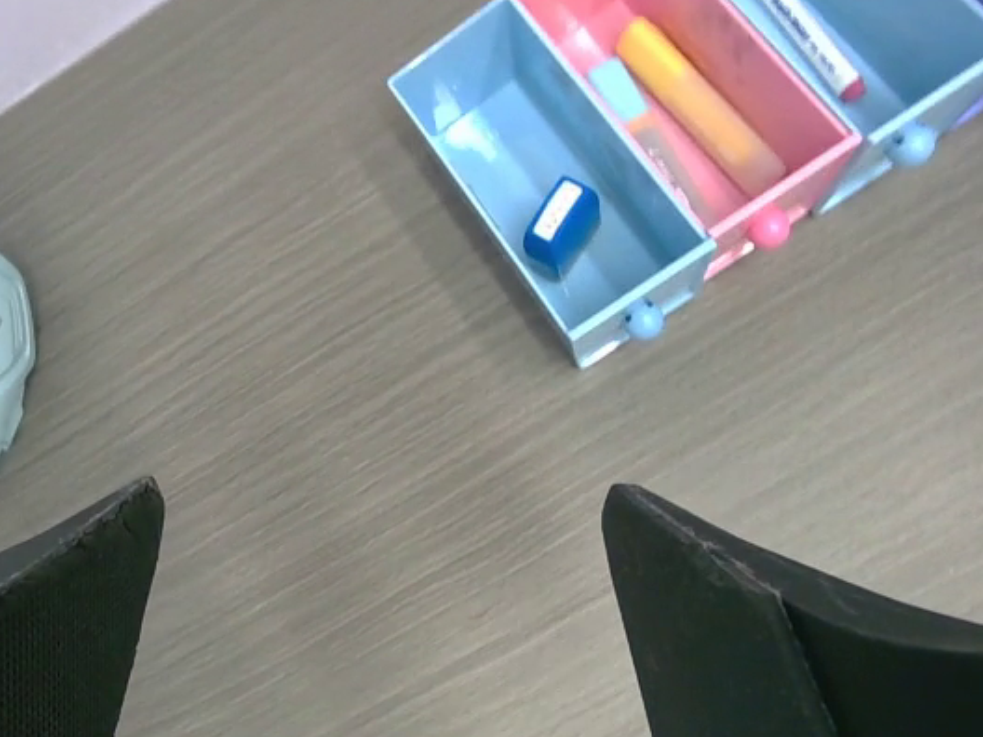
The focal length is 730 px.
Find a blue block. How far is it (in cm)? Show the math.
Location: (565, 222)
Edge pixels: (538, 264), (588, 188)
Apparent span = sqrt((588 - 538)^2 + (264 - 188)^2) = 91 px
Physical span ≈ 4.4 cm
Depth = focal length * physical span / apparent span = 730 * 4.4 / 91 = 35.3 cm
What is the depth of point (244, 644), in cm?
41.0
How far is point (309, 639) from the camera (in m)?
0.403
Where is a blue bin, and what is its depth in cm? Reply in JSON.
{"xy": [511, 123], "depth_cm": 42.1}
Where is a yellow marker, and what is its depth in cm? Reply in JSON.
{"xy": [652, 58], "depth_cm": 39.0}
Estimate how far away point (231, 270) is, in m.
0.451
